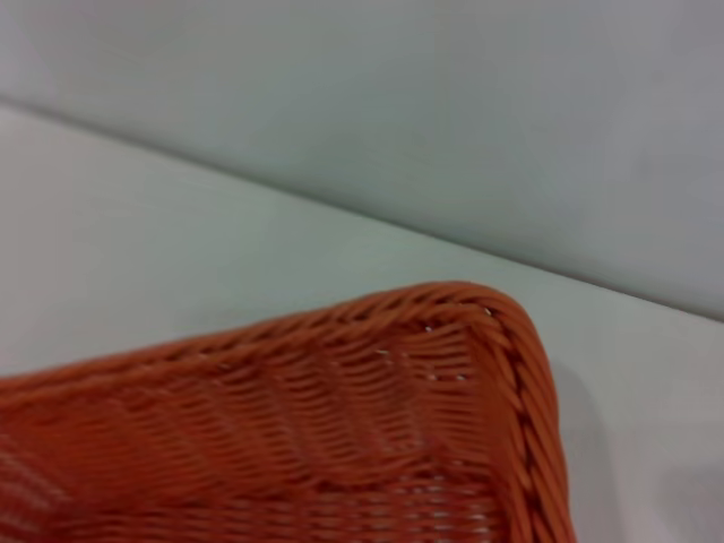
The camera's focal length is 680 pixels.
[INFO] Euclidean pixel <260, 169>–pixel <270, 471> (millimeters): 231
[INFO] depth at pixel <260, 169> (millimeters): 485
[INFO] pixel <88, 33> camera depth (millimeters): 441
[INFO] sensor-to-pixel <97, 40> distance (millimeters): 444
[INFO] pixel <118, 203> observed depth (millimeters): 482
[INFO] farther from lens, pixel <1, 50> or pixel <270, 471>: pixel <1, 50>
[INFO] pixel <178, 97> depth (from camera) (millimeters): 458
